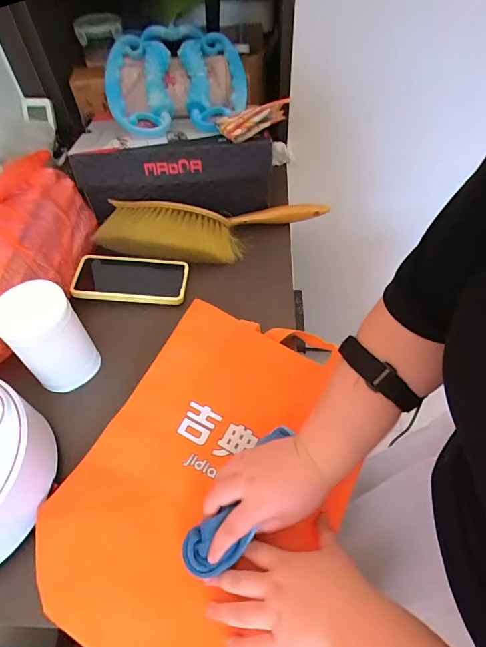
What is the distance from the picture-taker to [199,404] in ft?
1.559

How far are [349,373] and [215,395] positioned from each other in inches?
6.86

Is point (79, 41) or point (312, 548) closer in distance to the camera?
point (312, 548)

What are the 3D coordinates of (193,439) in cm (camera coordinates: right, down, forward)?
(-5.9, 13.7, 45.9)

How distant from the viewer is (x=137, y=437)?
447 mm

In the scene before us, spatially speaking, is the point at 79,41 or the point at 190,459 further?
the point at 79,41

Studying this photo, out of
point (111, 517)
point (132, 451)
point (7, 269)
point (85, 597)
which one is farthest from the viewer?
point (7, 269)

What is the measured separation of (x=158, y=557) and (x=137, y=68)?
74.6 centimetres

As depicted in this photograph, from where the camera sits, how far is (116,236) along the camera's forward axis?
0.607 metres

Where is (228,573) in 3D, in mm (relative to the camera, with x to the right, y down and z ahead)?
(-13, 232, 362)

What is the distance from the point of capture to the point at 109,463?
16.70 inches

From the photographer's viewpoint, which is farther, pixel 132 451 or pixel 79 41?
pixel 79 41

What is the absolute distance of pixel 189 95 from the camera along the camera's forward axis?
66.2 cm

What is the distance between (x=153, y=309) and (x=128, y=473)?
9.72 inches

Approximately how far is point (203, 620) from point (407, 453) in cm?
32.0

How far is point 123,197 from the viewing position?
640 mm

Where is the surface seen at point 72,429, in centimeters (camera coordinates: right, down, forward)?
(-21.0, 13.1, 48.0)

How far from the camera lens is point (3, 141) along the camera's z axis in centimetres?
65.4

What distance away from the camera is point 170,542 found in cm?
39.6

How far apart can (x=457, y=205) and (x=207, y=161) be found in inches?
15.85

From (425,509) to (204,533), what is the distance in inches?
11.15

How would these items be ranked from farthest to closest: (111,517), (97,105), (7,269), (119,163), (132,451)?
1. (97,105)
2. (119,163)
3. (7,269)
4. (132,451)
5. (111,517)

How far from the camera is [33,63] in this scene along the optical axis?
68.0cm
